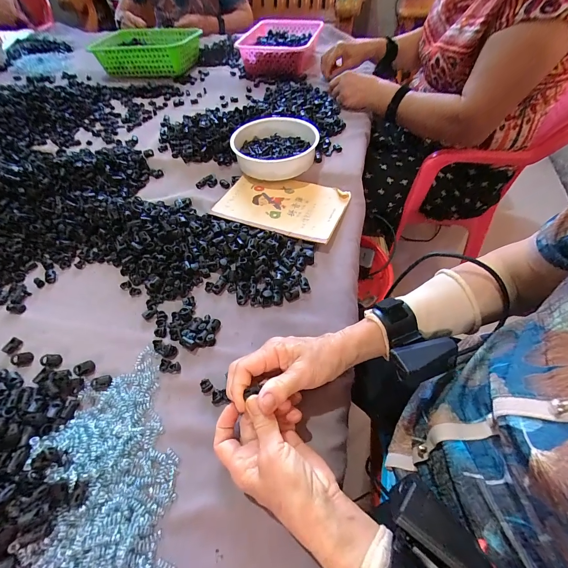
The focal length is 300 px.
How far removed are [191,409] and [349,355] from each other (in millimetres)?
178

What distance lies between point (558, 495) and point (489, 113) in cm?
63.7

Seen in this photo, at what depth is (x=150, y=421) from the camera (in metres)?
0.311

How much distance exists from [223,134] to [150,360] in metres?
0.469

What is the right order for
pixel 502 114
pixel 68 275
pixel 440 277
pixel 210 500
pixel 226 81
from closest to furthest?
1. pixel 210 500
2. pixel 440 277
3. pixel 68 275
4. pixel 502 114
5. pixel 226 81

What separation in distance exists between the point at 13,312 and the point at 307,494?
17.38 inches

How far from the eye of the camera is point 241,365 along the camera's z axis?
28.7 cm

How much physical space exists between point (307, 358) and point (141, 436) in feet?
0.616

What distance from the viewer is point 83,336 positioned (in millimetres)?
383

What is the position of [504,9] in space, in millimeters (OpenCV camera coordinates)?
(371, -460, 497)

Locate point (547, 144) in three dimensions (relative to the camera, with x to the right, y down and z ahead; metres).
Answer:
(0.596, -0.316, 0.671)

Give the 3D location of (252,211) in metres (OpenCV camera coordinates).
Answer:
(-0.054, -0.123, 0.505)

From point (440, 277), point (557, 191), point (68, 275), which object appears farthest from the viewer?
point (557, 191)

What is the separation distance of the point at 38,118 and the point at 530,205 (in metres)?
2.140

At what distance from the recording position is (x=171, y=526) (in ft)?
0.851

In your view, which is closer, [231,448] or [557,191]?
[231,448]

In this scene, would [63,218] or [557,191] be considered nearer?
[63,218]

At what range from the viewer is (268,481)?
8.98 inches

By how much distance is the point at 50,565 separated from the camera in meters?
0.238

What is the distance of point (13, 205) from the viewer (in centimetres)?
47.9

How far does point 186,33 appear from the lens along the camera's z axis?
95.5 centimetres

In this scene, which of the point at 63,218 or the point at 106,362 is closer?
the point at 106,362

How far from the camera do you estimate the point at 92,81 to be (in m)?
0.836
